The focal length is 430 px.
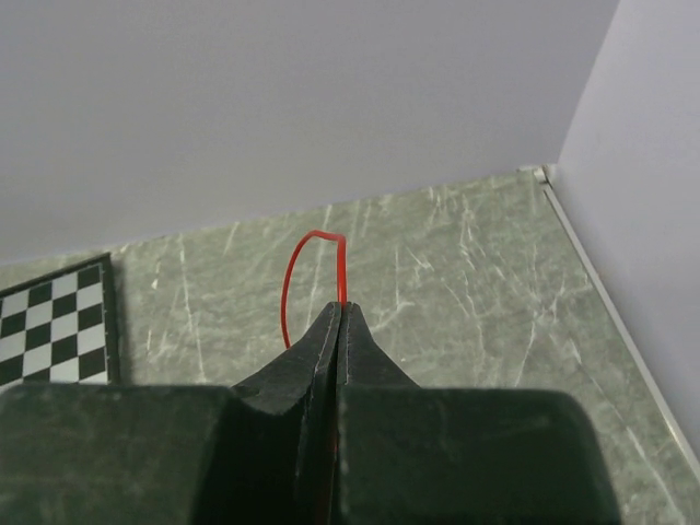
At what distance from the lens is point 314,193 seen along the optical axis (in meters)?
0.660

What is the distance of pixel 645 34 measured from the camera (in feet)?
1.476

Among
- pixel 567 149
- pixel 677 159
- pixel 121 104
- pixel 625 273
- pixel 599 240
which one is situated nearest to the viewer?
pixel 677 159

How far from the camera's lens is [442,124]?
23.11 inches

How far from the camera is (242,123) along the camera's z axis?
1.771 ft

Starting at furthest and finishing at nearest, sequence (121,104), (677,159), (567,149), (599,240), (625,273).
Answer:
1. (567,149)
2. (599,240)
3. (625,273)
4. (121,104)
5. (677,159)

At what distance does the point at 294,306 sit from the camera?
59.0 centimetres

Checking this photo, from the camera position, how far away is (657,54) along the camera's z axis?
0.438m

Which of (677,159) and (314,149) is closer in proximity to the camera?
(677,159)

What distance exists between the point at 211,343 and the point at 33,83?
1.178ft

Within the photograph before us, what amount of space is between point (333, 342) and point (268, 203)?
584 mm

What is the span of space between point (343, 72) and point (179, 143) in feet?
0.752

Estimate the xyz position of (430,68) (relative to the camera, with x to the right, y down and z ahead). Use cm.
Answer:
(8.7, -23.1, 51.5)

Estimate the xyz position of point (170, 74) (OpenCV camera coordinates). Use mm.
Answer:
(-210, -207, 476)

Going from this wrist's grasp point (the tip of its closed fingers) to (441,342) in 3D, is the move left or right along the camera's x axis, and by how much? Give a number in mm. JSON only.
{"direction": "right", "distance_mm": 110}

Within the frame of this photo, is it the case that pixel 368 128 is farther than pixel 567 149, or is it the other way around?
pixel 567 149

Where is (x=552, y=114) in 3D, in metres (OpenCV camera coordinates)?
(0.274, -0.205, 0.600)

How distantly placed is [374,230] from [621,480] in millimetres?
424

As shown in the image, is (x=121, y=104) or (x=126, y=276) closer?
(x=121, y=104)

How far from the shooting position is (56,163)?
0.548 m

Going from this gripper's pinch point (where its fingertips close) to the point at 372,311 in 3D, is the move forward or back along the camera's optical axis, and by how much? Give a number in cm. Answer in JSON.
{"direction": "forward", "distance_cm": 42.5}

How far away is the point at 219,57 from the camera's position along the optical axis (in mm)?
468

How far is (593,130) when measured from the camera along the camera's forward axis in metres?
0.568

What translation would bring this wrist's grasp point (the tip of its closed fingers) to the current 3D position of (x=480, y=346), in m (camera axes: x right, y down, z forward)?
(0.158, 0.088, 0.385)

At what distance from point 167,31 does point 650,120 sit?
52.2cm

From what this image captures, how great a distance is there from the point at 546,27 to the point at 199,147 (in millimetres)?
448

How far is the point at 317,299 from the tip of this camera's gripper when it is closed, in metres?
0.448
